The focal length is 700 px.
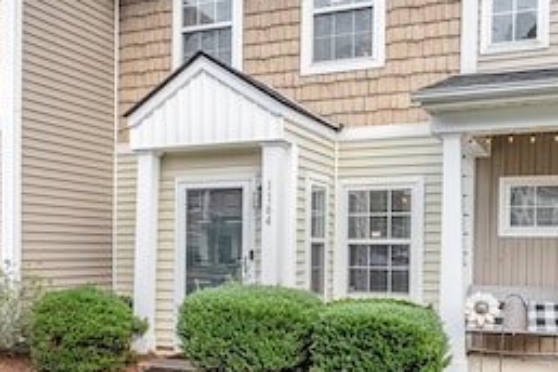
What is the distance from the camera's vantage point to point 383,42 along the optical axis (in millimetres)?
8594

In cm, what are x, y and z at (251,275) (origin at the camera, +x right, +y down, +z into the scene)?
(-34, 98, 810)

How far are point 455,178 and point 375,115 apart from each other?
1.51m

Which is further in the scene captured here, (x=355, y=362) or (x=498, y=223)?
(x=498, y=223)

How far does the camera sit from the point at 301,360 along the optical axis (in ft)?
22.3

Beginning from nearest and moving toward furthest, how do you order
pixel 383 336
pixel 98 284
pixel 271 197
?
pixel 383 336
pixel 271 197
pixel 98 284

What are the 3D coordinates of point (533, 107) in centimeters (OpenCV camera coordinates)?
(243, -80, 720)

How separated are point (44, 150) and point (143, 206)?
1.50m

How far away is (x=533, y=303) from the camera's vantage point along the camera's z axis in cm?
835

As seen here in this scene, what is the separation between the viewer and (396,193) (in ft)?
28.2

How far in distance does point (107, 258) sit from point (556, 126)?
584 centimetres

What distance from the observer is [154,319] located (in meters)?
8.57

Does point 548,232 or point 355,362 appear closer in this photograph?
point 355,362

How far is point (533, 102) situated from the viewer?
7.15 m

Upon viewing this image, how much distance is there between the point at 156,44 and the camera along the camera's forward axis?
964 centimetres

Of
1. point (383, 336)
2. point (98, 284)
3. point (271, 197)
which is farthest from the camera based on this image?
point (98, 284)

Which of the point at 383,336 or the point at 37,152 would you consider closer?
the point at 383,336

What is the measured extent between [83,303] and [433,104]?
4.18 m

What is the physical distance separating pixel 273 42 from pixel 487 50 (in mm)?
2588

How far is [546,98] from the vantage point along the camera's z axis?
705cm

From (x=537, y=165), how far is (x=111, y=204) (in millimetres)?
5459

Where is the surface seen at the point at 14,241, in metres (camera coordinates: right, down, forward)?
(-3.18, 0.66, 8.20)

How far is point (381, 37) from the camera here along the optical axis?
8600mm
